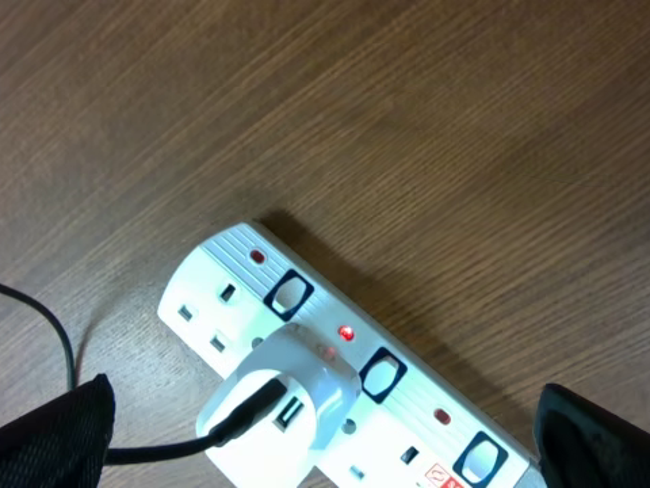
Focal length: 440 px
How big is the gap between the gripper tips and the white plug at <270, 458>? 3.5 in
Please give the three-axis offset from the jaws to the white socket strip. right 1.7 in, down 3.3 in, forward 2.5 in
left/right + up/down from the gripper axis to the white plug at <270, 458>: left 0.8 in, down 2.9 in
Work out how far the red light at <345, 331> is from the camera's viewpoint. 7.8 in
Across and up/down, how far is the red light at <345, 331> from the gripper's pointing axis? right 0.3 in, down 1.9 in
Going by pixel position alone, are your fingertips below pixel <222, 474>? no
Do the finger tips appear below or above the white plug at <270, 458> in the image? above
